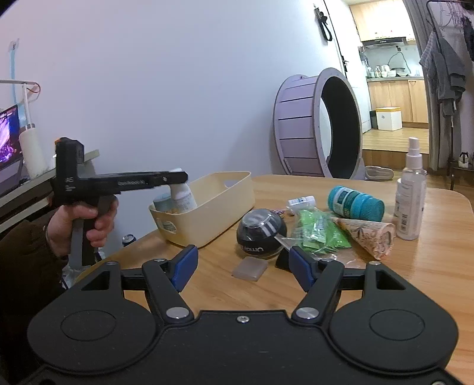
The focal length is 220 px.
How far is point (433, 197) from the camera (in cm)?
30.6
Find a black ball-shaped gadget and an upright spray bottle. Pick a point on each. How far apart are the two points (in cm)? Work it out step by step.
Black ball-shaped gadget: pixel (261, 234), depth ≈ 28.4 cm
Upright spray bottle: pixel (412, 189), depth ≈ 21.9 cm
Gap in the image plane ≈ 19.8 cm
Depth gap = 28.4 − 21.9 = 6.5 cm
Straight-line distance = √(gap in the image plane² + depth gap²) = √(19.8² + 6.5²) = 20.8 cm
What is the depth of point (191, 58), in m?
0.96
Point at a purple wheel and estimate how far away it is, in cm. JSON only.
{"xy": [314, 127], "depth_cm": 106.3}
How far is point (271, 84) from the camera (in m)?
1.35
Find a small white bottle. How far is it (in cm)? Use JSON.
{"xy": [301, 201], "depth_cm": 38.5}
